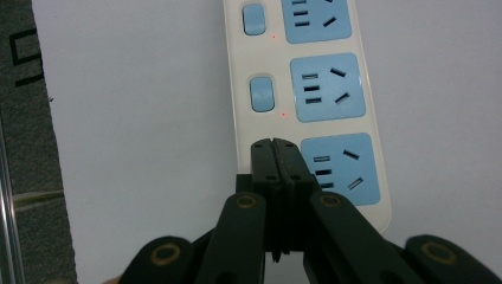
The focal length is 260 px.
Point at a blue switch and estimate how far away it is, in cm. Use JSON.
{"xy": [253, 14], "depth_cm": 13.7}
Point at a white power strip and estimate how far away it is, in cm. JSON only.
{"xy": [302, 98], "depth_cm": 12.9}
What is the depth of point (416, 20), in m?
0.163
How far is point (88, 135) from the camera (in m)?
0.162
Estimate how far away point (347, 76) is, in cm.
12.9
